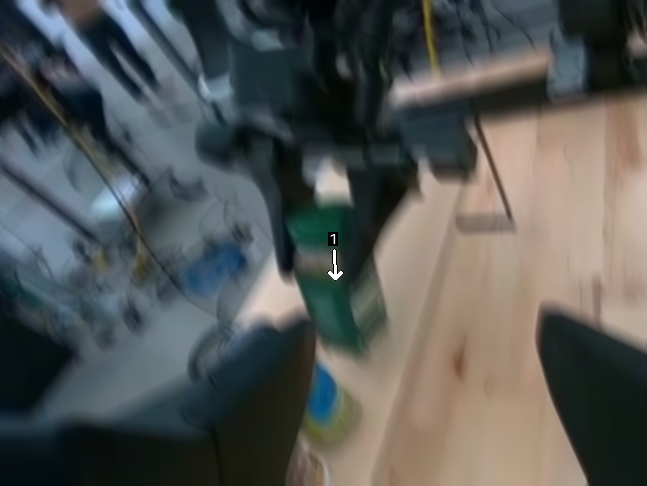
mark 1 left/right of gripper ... left
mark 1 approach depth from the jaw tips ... 0.166 metres
